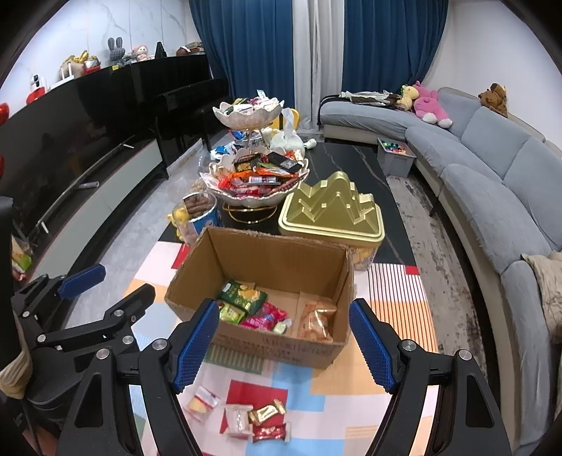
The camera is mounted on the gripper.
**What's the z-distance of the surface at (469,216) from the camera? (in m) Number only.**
0.703

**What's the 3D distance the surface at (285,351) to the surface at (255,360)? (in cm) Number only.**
10.6

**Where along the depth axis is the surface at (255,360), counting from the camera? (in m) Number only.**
0.326

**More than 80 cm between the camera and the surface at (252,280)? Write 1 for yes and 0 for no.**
0

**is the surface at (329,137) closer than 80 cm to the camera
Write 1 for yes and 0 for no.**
0

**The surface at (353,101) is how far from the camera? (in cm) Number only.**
157.7

